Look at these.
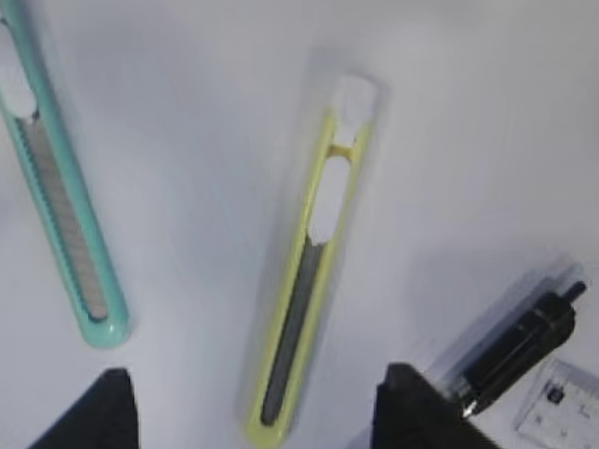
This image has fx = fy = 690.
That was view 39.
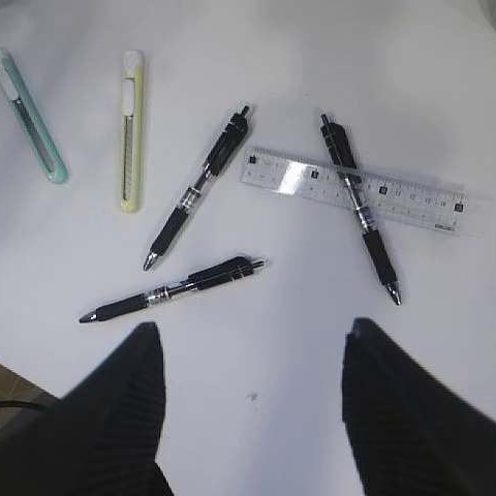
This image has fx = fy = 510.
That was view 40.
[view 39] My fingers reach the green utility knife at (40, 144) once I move 65 mm left, 11 mm up and 112 mm forward.
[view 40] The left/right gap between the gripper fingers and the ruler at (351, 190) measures 77 mm right.
